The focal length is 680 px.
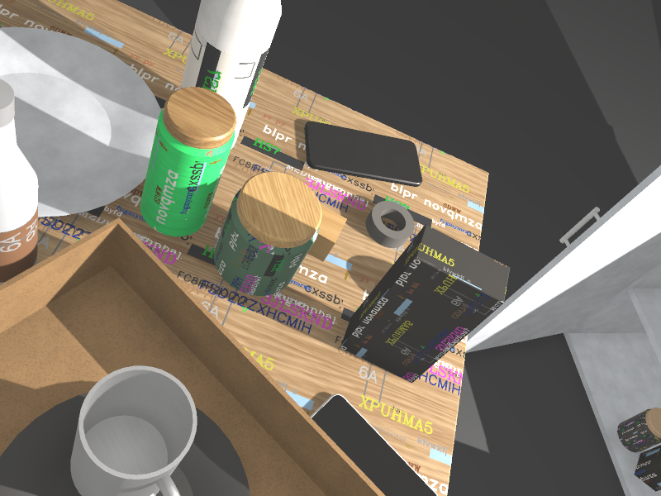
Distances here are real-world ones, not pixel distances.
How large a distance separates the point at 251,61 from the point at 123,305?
26.6 centimetres

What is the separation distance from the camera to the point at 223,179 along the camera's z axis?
758 millimetres

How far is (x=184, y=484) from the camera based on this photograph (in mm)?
560

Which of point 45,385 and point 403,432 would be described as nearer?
point 45,385

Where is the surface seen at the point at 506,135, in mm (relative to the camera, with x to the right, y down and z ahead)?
(610, -387, 2336)

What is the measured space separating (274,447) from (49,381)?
7.95 inches

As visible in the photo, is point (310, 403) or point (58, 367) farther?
point (310, 403)

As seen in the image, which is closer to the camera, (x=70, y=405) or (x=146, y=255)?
(x=70, y=405)

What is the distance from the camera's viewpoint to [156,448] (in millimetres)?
558

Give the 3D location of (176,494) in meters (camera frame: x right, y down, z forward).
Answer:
(-0.104, 0.167, 0.458)

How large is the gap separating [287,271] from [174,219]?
0.122 m

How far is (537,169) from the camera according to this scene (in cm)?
229.5

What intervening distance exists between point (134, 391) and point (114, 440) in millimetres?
65

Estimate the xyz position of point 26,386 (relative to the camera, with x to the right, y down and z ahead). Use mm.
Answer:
(-253, 115, 562)

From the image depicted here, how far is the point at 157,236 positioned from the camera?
688 millimetres

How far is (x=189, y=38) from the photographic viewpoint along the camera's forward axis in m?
0.864

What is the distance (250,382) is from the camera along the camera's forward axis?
584 millimetres

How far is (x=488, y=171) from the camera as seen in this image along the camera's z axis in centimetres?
219.8

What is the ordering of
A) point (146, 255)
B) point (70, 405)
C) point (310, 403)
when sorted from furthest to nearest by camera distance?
point (310, 403) > point (146, 255) > point (70, 405)

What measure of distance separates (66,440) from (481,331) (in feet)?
4.041

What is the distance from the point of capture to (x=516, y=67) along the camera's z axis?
8.515ft

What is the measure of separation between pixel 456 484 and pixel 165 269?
1180mm

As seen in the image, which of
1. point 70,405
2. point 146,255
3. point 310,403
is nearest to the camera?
point 70,405
